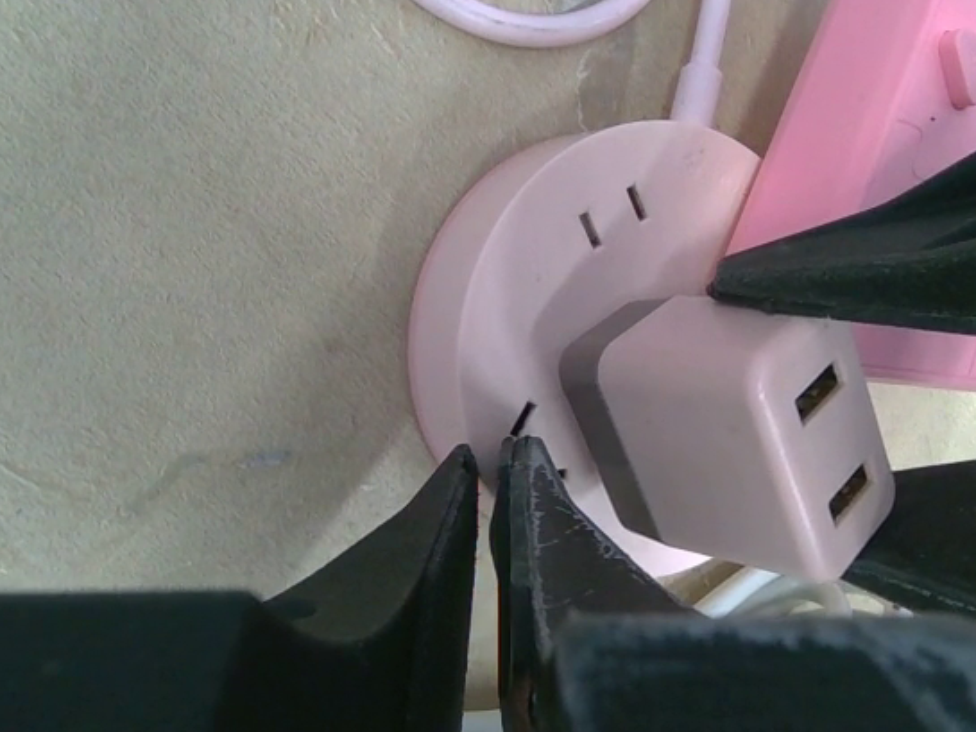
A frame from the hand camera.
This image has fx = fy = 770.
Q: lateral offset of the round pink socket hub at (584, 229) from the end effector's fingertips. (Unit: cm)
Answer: right 1.7
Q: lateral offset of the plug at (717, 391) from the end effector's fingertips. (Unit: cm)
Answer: right 3.3
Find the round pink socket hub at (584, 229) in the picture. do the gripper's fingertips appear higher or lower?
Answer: lower
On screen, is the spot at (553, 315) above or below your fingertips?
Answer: above
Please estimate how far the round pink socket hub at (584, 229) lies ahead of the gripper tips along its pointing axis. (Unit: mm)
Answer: 36
